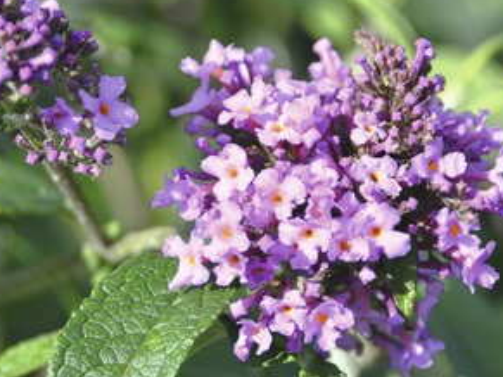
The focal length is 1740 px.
Work out how far the green leaf located at (123, 355) is from the green stem located at (80, 211). Reply in plain English. -> Approximately 0.040 m.
At what distance from the camera does the green stem located at (80, 211) appear? Reply in plain English. -> Around 0.323 m.
Set the gripper width for the green stem located at (80, 211): how wide is it? Reply in plain English. -> That'd be about 0.003 m.
